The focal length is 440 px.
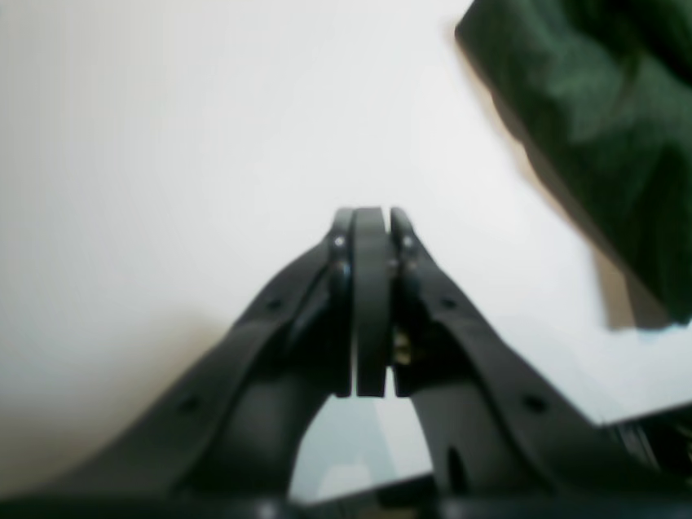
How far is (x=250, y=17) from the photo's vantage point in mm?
241

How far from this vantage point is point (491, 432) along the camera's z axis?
0.200ft

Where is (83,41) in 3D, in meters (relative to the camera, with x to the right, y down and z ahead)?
(-0.154, -0.128, 0.265)

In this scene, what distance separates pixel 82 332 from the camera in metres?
0.24

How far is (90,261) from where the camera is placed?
24.6 cm

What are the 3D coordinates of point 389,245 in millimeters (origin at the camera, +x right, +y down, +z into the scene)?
(10, -3, 105)

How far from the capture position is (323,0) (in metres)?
0.23

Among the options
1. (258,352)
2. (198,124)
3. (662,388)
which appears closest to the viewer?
(258,352)

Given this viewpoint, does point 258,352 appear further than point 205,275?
No

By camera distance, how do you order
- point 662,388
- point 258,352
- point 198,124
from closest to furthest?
point 258,352, point 662,388, point 198,124

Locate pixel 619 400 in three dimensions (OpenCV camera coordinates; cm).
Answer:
(11.3, 5.8, 17.8)

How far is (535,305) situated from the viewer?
0.19 metres

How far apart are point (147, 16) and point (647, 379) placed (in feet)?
1.03

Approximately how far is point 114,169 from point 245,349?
0.719 ft

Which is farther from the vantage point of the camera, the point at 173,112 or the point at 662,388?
the point at 173,112

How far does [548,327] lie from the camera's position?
0.19m

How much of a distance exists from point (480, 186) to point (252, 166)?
0.12 meters

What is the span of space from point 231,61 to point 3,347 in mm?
201

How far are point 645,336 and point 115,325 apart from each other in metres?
0.25

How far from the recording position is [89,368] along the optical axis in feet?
0.78

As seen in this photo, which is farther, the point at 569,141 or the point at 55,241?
the point at 55,241

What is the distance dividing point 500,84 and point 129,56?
205 millimetres

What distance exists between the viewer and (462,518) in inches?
1.56
